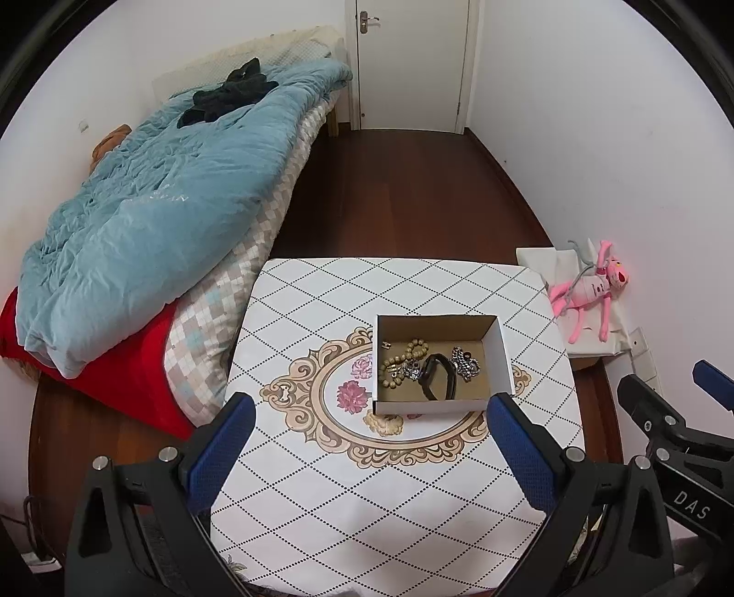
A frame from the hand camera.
does the camera sit more than 100 cm from the spot at (403, 267)
Reply YES or NO. NO
Estimate depth: the spot at (355, 166). Answer in a sentence. It's 156.3 cm away.
Which has the larger depth value, the spot at (453, 282) or the spot at (188, 341)? Answer in a sentence. The spot at (453, 282) is farther.
100 cm: is the spot at (262, 125) farther than that from the camera? Reply YES or NO. NO
